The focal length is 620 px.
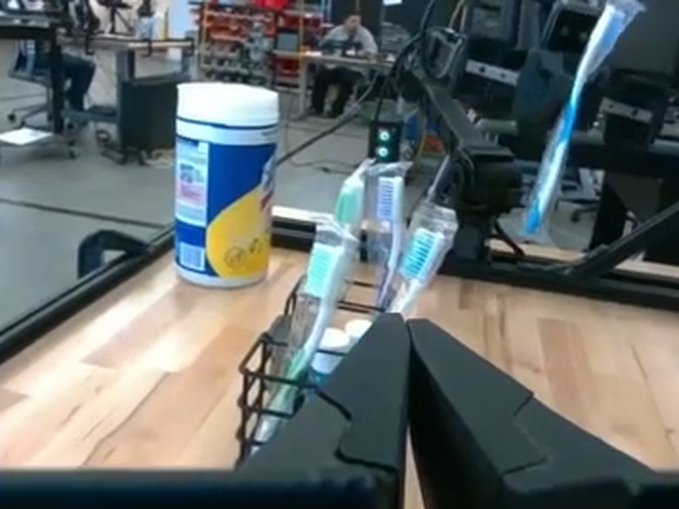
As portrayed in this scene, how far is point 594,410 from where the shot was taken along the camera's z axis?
429 millimetres

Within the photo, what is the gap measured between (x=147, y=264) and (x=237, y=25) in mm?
4288

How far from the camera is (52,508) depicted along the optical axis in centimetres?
3.6

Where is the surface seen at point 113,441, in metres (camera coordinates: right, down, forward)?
(-0.137, 0.113, 0.380)

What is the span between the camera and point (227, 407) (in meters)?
0.413

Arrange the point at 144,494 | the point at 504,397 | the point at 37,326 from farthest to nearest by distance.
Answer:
the point at 37,326 > the point at 504,397 > the point at 144,494

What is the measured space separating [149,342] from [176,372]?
0.047 meters

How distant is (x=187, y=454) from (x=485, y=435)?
1.115 ft

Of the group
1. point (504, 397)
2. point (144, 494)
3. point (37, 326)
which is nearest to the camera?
point (144, 494)

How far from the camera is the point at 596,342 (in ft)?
1.698

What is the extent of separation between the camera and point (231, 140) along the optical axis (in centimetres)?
53.4

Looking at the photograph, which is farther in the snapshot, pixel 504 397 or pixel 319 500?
pixel 504 397

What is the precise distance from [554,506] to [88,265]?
60.2 centimetres

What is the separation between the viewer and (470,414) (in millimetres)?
71

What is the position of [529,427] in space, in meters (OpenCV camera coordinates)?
(0.020, 0.019, 0.067)

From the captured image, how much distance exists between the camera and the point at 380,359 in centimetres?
8.6

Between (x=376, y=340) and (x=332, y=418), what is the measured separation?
2.7 centimetres

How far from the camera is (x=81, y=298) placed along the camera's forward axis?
1.698 feet

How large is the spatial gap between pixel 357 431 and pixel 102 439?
14.10 inches

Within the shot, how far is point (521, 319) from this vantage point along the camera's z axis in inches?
21.46

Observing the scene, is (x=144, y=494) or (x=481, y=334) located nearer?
(x=144, y=494)

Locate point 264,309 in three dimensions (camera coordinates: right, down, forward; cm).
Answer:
(-6.5, 4.7, 53.7)

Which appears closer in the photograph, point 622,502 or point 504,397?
point 622,502
